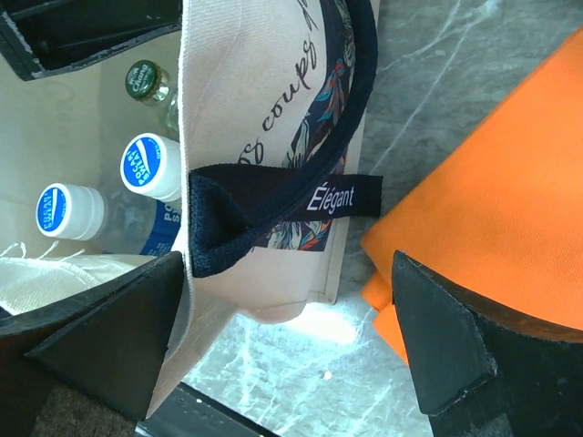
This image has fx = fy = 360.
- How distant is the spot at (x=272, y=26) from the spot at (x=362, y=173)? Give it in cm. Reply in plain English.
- About 22 cm, straight-line.
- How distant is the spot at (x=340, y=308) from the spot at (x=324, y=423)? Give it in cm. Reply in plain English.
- About 11 cm, straight-line.
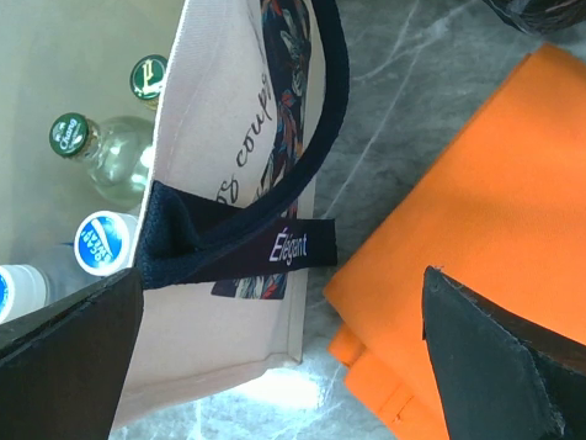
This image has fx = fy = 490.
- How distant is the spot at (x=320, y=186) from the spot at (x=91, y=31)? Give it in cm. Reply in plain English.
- About 21 cm, straight-line.
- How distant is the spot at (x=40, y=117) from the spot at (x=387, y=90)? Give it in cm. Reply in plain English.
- About 27 cm, straight-line.
